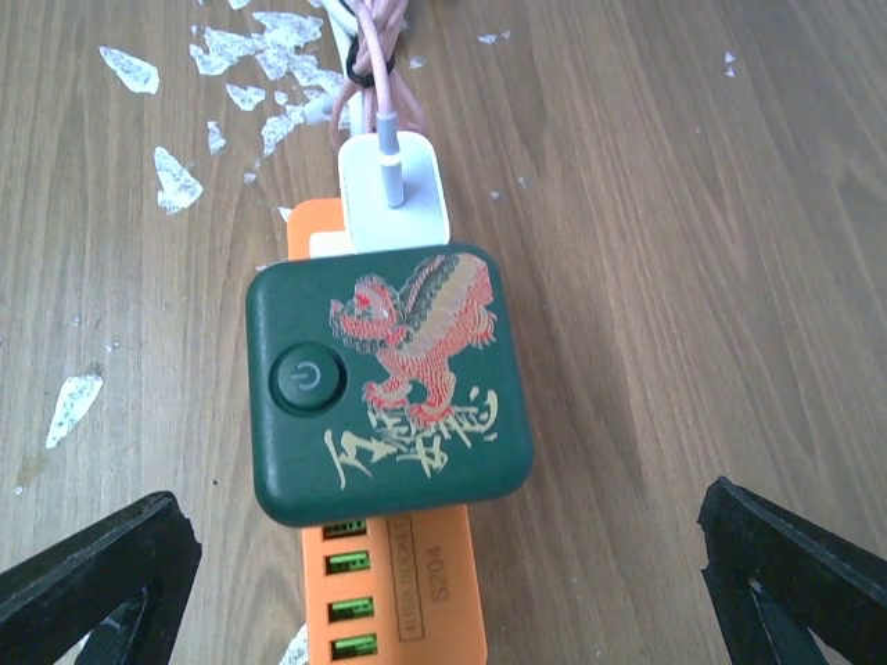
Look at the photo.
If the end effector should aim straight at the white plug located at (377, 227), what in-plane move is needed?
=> Getting the TCP in line with the white plug located at (377, 227) takes 0.7 inches left and 1.3 inches up.
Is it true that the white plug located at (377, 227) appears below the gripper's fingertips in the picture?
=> No.
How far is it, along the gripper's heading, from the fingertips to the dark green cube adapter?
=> Along the gripper's pointing direction, the dark green cube adapter lies ahead of the fingertips by 0.9 inches.
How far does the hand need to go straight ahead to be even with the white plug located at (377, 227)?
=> In the gripper's forward direction, the gap from the tips to the white plug located at (377, 227) measures 2.7 inches.
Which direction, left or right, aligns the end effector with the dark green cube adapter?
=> The lateral correction needed for the dark green cube adapter is to the left.
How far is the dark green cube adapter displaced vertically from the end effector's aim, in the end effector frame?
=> Relative to where the jaws point in the wrist view, the dark green cube adapter is 0.5 inches up.
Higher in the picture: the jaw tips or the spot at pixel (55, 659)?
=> In the picture, the jaw tips appear higher than the spot at pixel (55, 659).
